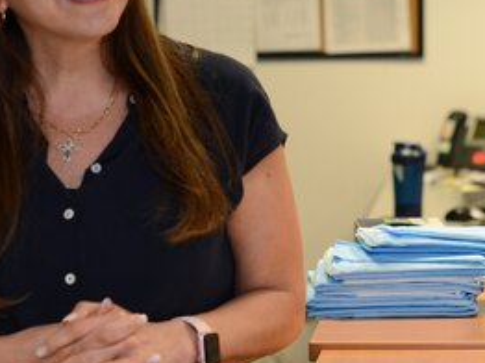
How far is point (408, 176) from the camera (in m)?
4.414
